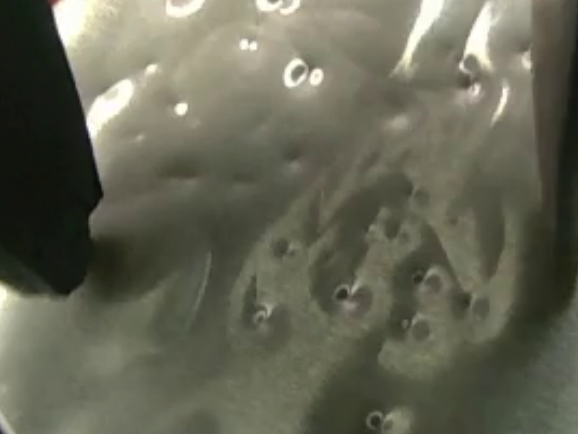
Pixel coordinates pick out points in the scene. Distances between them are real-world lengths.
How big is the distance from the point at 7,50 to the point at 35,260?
1.8 centimetres

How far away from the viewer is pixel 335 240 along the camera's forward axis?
87mm

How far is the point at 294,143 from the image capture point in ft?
0.302

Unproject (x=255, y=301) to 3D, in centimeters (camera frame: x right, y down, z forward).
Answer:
(-0.3, 0.8, 8.5)

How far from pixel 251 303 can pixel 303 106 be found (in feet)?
0.075

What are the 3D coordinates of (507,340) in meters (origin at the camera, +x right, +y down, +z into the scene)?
(0.021, 0.012, 0.079)

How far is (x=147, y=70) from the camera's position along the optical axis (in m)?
0.099

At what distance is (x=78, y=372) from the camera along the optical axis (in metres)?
0.086

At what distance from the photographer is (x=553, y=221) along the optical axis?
3.09 inches

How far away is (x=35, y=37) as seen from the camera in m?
0.080

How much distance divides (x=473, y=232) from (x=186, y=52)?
0.130ft

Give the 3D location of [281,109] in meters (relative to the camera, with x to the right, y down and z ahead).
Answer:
(-0.001, -0.012, 0.094)

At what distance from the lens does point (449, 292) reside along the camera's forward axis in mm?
82

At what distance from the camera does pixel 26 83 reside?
0.254ft

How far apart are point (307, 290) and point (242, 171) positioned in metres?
0.015

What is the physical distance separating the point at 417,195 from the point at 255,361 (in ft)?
0.076

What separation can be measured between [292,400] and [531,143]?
0.036 meters

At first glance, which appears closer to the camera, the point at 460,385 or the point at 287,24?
the point at 460,385

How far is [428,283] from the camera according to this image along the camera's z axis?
83 millimetres
